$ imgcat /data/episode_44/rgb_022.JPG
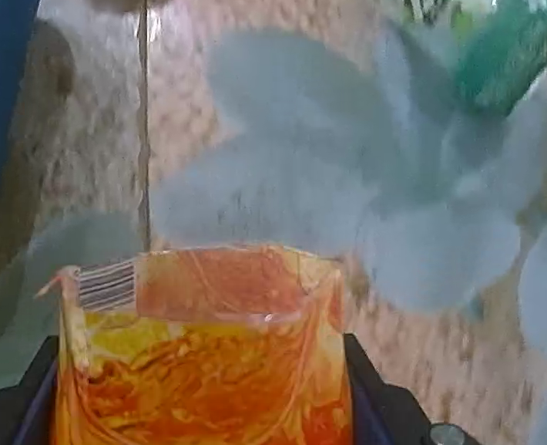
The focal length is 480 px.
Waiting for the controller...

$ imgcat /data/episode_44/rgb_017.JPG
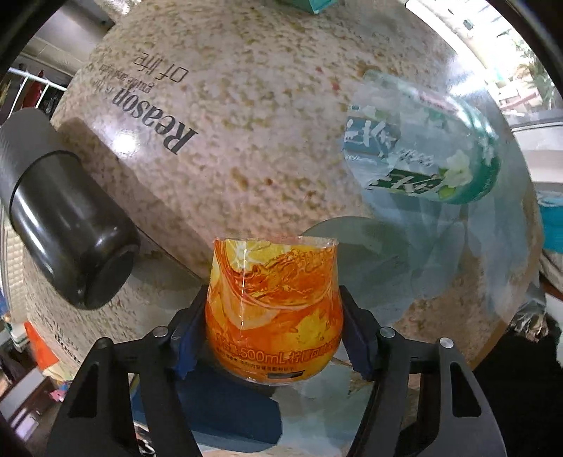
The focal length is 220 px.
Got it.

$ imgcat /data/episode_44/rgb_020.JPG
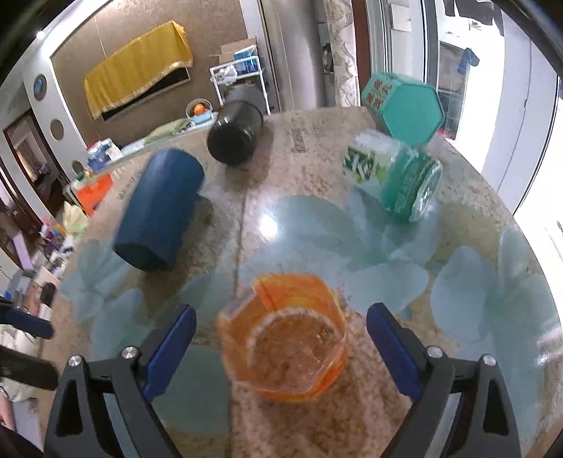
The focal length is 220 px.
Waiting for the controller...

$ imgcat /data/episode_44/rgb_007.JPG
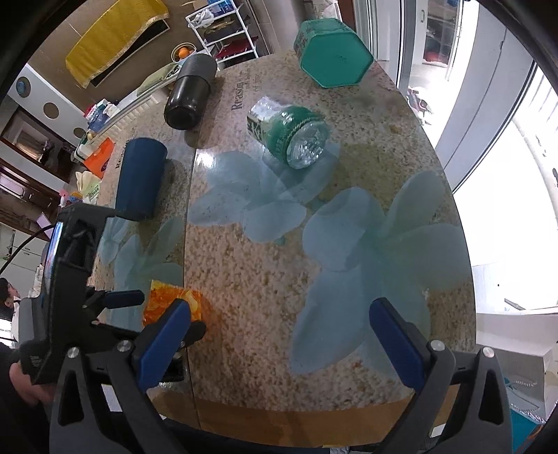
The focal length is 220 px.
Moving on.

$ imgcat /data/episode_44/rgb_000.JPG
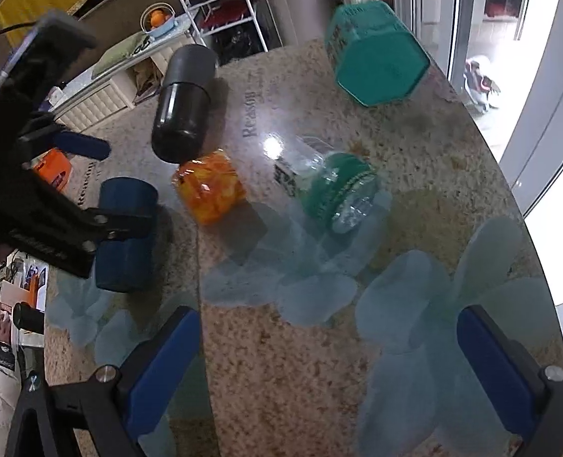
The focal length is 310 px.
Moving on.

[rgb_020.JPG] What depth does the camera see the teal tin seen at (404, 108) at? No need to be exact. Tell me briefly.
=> Looks like 0.23 meters.
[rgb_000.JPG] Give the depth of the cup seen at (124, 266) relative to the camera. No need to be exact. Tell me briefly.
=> 0.29 meters from the camera.
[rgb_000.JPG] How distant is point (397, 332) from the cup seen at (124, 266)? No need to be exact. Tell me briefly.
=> Roughly 0.27 meters.
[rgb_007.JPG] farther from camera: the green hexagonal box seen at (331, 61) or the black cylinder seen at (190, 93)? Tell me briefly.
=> the black cylinder
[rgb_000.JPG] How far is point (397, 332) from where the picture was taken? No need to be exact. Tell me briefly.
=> It's 0.23 meters away.
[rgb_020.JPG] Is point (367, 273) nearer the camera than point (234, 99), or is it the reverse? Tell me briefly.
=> The nearer one is point (367, 273).
